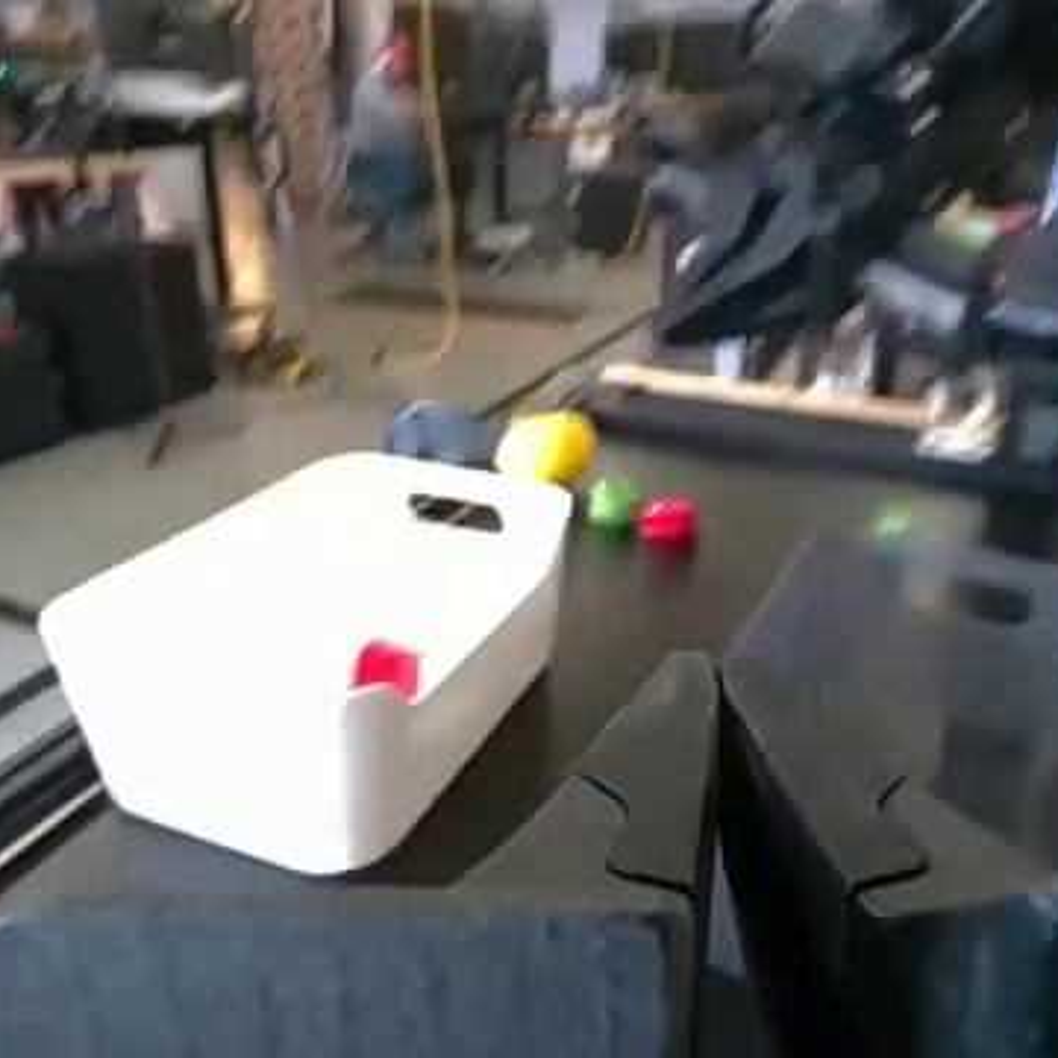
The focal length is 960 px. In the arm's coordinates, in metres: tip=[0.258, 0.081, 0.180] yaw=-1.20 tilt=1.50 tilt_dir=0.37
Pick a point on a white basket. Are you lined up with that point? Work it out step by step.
White basket: pixel (271, 762)
Going straight down, the gripper lands: below the picture
Gap right in the picture: about -0.130 m
Gap up in the picture: about 0.164 m
Picture right, in the arm's axes = (cos(yaw), sin(yaw)) = (cos(-1.20), sin(-1.20)) = (0.362, -0.932)
Picture up, in the arm's axes = (-sin(yaw), cos(yaw)) = (0.932, 0.362)
Move = gap right * picture right + gap up * picture up = -0.130 * (0.362, -0.932) + 0.164 * (0.932, 0.362) = (0.106, 0.181) m
New position = tip + move = (0.258, 0.081) + (0.106, 0.181) = (0.364, 0.262) m
Length of the move = sqrt(0.106^2 + 0.181^2) = 0.210 m
Lined up (within 0.02 m)? 0.210 >= 0.02, so no
